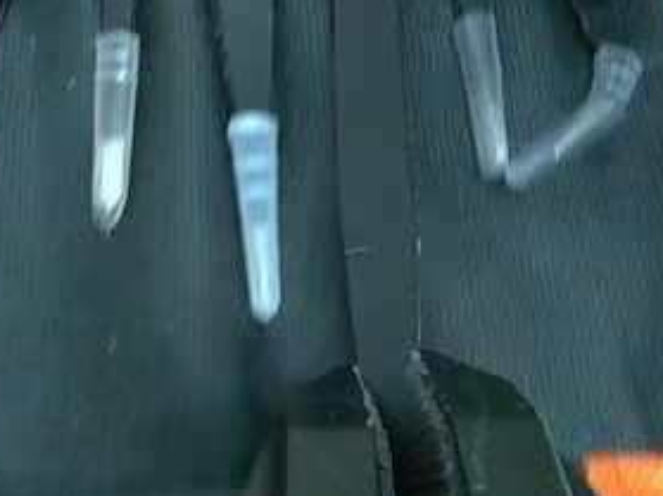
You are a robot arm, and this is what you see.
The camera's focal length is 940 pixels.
What depth would a depth sensor at the camera report for point (474,266)?
Options: 21.3 centimeters | 39.1 centimeters | 11.7 centimeters | 71.6 centimeters
Answer: 11.7 centimeters
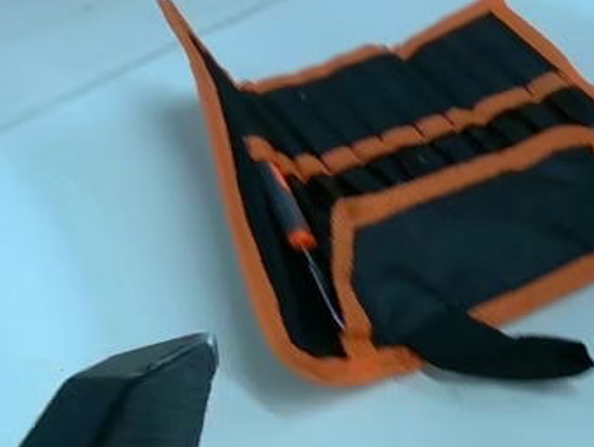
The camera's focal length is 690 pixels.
What depth would a depth sensor at the camera report for point (526,342)?
Options: 5.0 centimeters | 10.4 centimeters | 21.6 centimeters
Answer: 21.6 centimeters
